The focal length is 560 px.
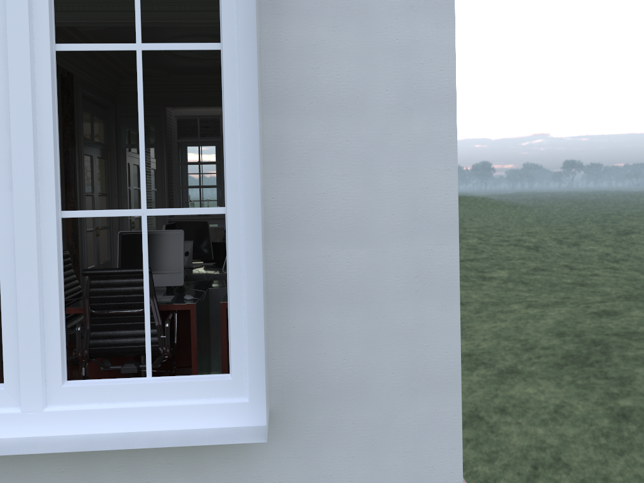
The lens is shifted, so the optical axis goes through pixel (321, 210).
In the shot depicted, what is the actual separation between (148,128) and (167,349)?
4.45 metres

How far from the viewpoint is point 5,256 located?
181 centimetres

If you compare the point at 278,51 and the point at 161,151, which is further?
the point at 161,151

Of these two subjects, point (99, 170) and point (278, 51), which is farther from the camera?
point (99, 170)

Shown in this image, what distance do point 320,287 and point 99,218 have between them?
5.45m

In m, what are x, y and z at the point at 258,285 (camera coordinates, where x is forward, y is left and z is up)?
(1.84, 0.21, -0.25)

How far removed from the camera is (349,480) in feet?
6.62

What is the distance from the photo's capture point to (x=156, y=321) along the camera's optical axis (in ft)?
11.8

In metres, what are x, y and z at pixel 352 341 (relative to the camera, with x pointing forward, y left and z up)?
(2.00, -0.11, -0.47)

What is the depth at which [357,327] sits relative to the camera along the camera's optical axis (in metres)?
2.01

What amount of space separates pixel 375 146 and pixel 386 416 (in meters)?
0.98

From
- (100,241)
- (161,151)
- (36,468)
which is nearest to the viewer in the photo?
(36,468)

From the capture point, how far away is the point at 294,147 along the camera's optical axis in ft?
6.48

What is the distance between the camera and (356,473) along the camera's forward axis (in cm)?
202

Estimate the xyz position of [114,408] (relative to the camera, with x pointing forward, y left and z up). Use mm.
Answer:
(1825, 681, -649)

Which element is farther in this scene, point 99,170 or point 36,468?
point 99,170

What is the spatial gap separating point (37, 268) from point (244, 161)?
750 mm

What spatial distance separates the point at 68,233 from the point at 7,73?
430cm

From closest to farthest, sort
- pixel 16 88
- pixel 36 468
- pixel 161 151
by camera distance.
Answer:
pixel 16 88 < pixel 36 468 < pixel 161 151

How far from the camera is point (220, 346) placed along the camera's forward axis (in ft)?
14.5

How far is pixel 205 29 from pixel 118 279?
265 cm

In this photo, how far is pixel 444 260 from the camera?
2.02m

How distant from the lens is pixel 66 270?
4.78m
